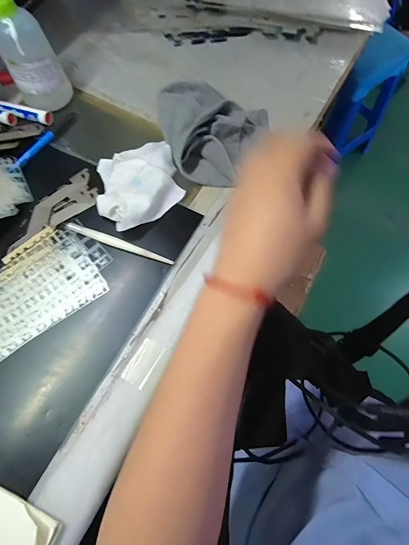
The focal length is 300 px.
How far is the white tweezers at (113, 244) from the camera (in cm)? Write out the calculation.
Opposite edges: (65, 224), (173, 263)
True size across the view ≈ 13.2 cm
Size in pixels = √((173 − 65)² + (263 − 224)²) = 115 px
Distance = focal length × true size / size in pixels = 300 × 13.2 / 115 = 34.4 cm
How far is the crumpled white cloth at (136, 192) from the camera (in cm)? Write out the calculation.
Opposite edges: (96, 199), (175, 172)
True size across the view ≈ 10.2 cm
Size in pixels = √((175 − 96)² + (199 − 172)²) = 83 px
Distance = focal length × true size / size in pixels = 300 × 10.2 / 83 = 36.9 cm
